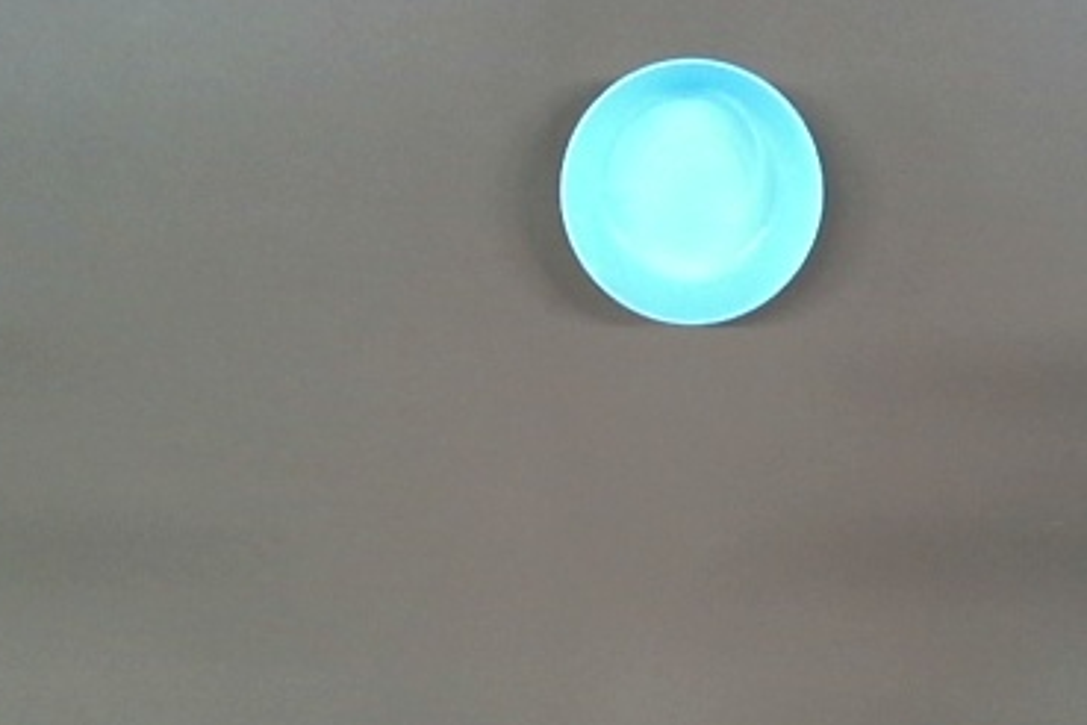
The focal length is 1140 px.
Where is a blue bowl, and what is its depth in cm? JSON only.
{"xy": [693, 166], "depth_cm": 55.8}
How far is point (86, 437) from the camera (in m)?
0.587
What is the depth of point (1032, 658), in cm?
65.1
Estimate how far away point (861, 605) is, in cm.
63.6
